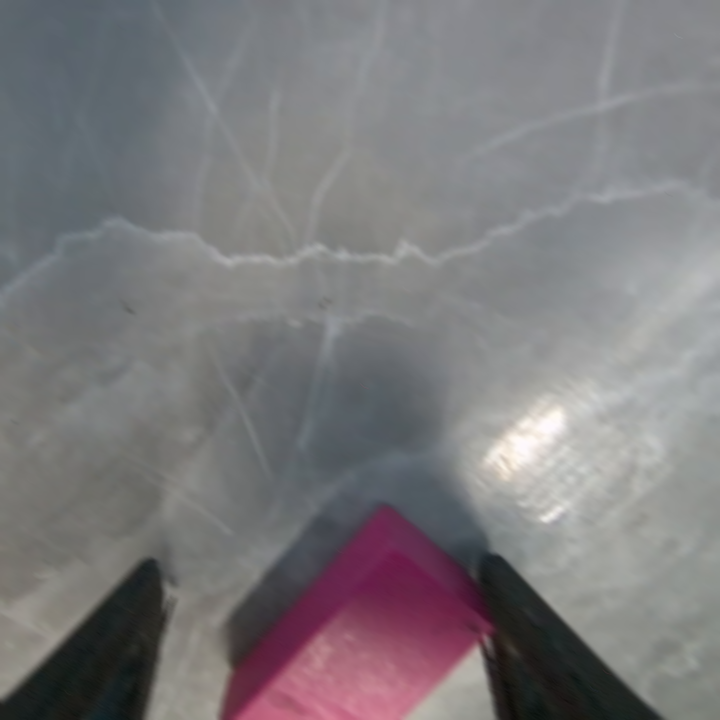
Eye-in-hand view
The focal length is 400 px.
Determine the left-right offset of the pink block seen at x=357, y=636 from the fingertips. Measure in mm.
right 7 mm

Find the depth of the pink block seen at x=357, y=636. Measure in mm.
88 mm

